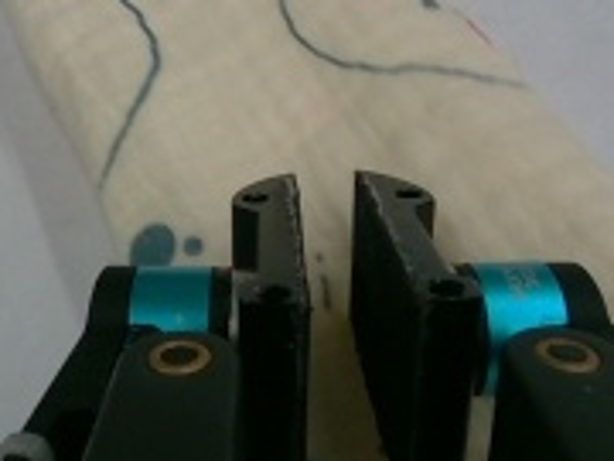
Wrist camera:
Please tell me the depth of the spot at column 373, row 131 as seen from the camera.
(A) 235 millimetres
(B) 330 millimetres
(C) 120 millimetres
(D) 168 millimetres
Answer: C
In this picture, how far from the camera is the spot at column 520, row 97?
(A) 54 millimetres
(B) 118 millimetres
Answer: B
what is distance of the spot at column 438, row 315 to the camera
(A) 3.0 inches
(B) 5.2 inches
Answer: A
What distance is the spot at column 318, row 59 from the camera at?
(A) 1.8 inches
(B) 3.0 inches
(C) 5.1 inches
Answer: C
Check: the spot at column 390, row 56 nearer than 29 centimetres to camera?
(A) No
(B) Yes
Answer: B
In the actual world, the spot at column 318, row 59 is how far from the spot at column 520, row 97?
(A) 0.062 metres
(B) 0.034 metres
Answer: B
